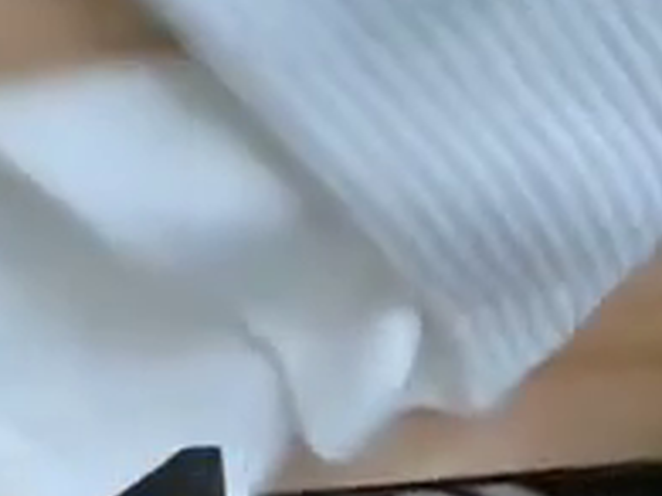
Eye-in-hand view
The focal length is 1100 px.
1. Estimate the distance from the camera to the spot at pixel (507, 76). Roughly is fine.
~7 in.
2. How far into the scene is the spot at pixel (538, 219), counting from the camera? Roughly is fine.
~8 in.
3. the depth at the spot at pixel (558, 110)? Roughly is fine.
~7 in.
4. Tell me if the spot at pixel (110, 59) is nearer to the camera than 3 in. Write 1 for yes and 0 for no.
0
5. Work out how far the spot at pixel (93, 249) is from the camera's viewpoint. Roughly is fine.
~8 in.
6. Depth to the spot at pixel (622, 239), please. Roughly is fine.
~8 in.
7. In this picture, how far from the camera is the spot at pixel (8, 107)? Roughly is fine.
~7 in.
